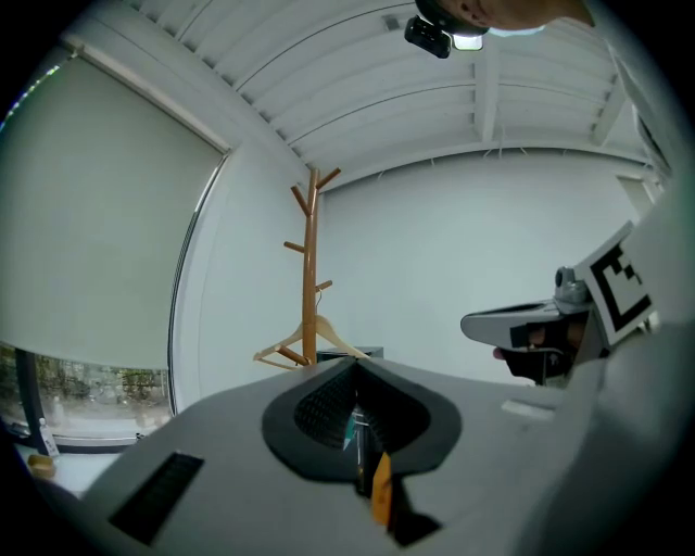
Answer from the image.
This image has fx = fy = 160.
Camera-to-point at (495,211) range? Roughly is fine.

The point at (495,211) sits 1.1 metres from the camera.

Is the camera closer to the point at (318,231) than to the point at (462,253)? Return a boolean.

False

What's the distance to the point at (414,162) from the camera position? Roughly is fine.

Seen from the camera, the point at (414,162) lies at a depth of 1.4 metres.

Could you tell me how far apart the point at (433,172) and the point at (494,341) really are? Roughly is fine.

From the point at (433,172) to the point at (494,341) it is 1.9 metres.

